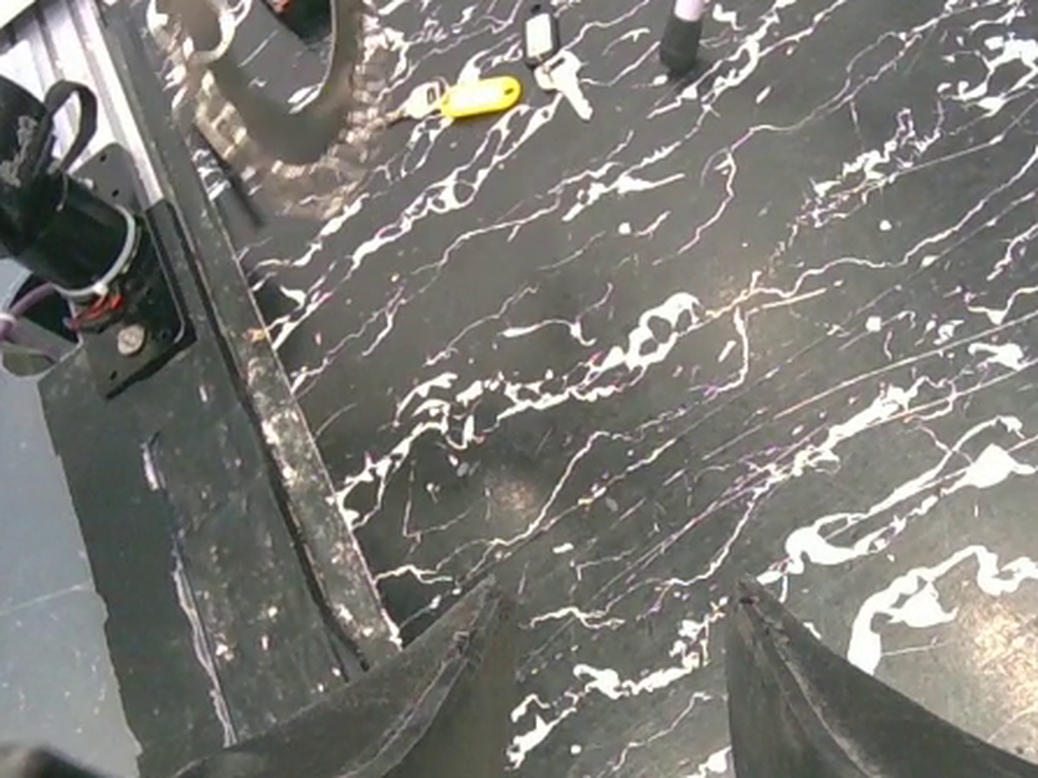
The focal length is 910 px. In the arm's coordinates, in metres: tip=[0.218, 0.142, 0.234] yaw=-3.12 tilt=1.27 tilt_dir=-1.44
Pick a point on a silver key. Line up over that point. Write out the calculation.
Silver key: pixel (558, 75)
Going straight down, the gripper lands at: (817, 741)
Error right in the image ~ -0.112 m
Error up in the image ~ 0.358 m
Image right, in the arm's axes = (cos(yaw), sin(yaw)) = (cos(-3.12), sin(-3.12)) = (-1.000, -0.022)
Image up, in the arm's axes = (-sin(yaw), cos(yaw)) = (0.022, -1.000)
Move = error right * image right + error up * image up = -0.112 * (-1.000, -0.022) + 0.358 * (0.022, -1.000) = (0.120, -0.356) m
Target = tip + move = (0.218, 0.142) + (0.120, -0.356) = (0.338, -0.214) m
Distance to move = sqrt(0.120**2 + (-0.356)**2) = 0.376 m
Lined up already (within 0.02 m)? 0.376 >= 0.02, so no
